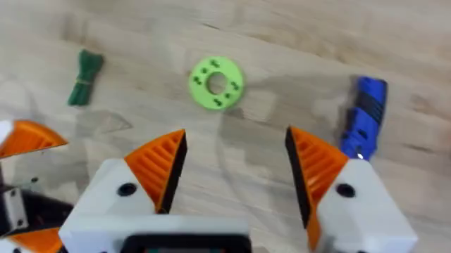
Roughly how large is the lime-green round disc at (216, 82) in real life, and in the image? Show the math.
True size ≈ 8.9 cm
Endpoints: (197, 102), (236, 63)
Size in the image = sqrt((236 - 197)^2 + (102 - 63)^2) = 55 px
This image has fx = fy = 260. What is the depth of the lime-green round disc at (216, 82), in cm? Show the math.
Distance = focal length * true size / size in the image = 260 * 8.9 / 55 = 42.1 cm
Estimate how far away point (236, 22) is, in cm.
43.1
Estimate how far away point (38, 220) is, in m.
0.48
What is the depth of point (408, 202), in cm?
43.4
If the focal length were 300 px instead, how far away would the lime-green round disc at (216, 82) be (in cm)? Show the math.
Distance = focal length * true size / size in the image = 300 * 8.9 / 55 = 48.5 cm
